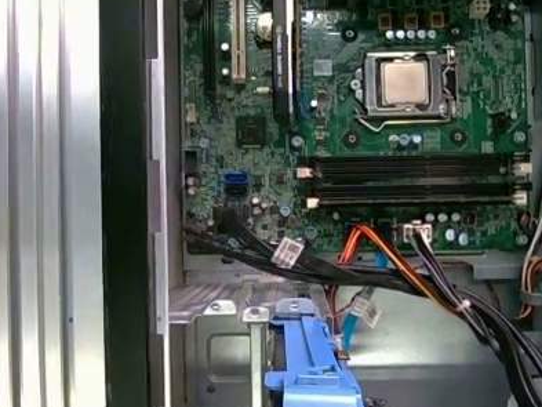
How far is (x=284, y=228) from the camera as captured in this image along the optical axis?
386 mm

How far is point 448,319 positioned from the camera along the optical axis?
40.0 cm

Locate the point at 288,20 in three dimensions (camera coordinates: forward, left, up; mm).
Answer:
(321, -11, 108)

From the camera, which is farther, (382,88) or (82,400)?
(82,400)

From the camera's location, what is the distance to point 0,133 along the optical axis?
0.417 m

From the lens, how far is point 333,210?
15.10 inches

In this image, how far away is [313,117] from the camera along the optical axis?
38.9 cm

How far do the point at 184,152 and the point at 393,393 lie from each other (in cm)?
23.4

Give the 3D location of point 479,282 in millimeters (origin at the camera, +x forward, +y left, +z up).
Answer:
(391, -151, -57)

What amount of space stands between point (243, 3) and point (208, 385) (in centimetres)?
27.6

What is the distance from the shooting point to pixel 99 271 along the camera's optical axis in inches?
16.23

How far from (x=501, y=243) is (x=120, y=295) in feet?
0.894

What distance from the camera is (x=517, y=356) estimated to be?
299 millimetres

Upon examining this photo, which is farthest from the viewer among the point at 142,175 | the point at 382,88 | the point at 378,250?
the point at 382,88

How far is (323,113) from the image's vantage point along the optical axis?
38.9cm

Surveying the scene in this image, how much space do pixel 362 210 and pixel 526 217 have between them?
0.114m

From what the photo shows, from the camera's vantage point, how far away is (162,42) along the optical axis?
0.243 m

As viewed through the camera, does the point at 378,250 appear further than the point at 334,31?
No

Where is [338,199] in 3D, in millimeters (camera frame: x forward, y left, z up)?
(373, -46, 3)

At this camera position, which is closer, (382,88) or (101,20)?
(101,20)

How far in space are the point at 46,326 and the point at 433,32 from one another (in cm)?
35.7

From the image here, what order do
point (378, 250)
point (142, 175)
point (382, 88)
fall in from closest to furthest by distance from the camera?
point (142, 175) → point (378, 250) → point (382, 88)

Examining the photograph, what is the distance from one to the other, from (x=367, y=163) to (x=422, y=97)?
0.199 ft
